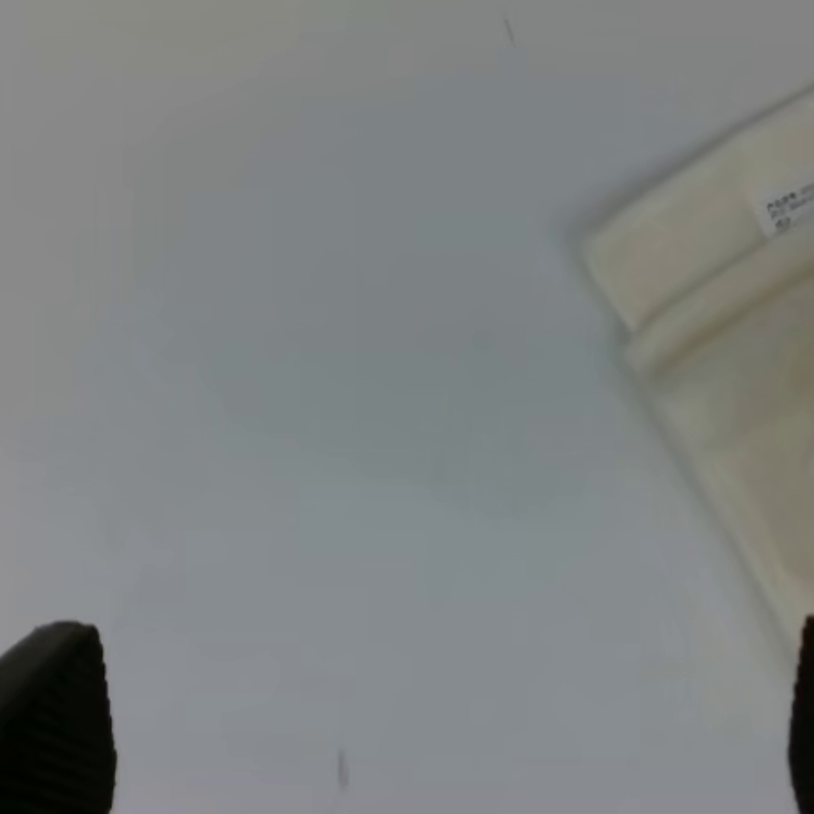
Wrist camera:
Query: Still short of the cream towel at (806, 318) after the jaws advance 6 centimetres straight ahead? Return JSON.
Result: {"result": true}
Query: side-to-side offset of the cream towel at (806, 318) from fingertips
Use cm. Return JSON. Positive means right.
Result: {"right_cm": 8.8}
